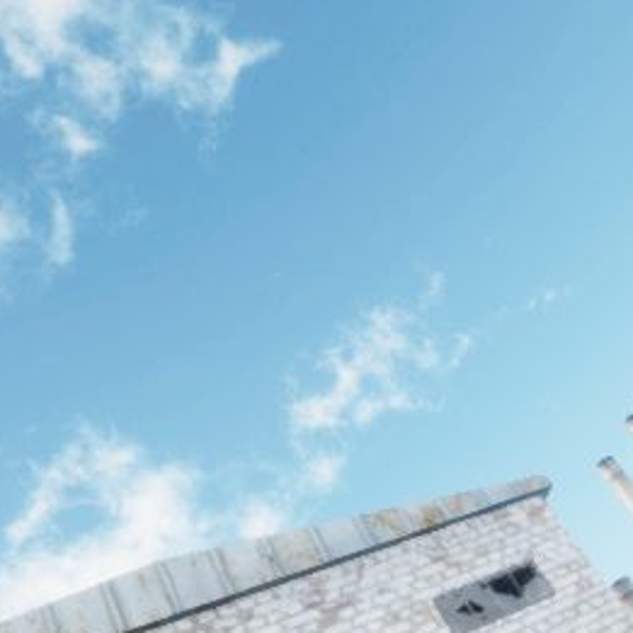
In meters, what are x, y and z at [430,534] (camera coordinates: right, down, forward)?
(2.71, 5.23, 17.41)

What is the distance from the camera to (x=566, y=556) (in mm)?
17363

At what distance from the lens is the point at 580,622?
52.5 ft

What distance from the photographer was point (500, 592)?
20.6 meters

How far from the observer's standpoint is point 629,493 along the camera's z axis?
239ft

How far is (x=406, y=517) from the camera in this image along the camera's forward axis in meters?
17.3

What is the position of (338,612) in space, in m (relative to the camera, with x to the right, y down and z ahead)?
(0.48, 6.31, 15.59)

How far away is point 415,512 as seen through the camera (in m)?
17.5

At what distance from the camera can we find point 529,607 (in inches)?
636

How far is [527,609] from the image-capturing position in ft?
52.8

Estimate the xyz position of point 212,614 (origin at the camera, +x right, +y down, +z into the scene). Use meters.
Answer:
(-2.03, 6.10, 15.28)

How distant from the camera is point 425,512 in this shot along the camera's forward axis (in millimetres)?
17519
